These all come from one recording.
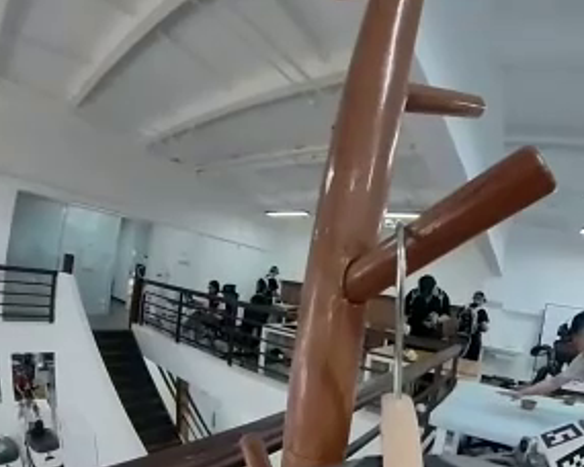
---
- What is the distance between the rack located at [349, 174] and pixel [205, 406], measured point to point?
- 6.42 m
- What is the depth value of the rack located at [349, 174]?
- 0.14 m
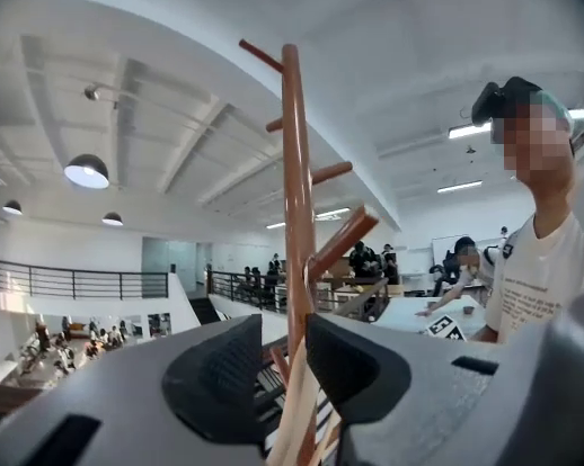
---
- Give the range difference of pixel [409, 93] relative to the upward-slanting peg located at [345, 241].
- 1.82 m
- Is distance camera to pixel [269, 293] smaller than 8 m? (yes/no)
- Yes
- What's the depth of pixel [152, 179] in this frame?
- 4.15 m
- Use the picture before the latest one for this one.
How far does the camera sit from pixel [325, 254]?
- 0.13 m
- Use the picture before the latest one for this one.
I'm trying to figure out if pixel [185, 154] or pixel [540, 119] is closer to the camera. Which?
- Pixel [540, 119]
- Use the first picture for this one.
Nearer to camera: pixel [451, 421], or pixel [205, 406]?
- Pixel [451, 421]
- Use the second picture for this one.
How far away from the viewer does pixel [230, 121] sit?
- 2.69 m
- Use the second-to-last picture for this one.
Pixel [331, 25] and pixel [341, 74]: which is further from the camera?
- Pixel [341, 74]
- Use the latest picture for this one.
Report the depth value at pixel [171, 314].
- 4.33 m
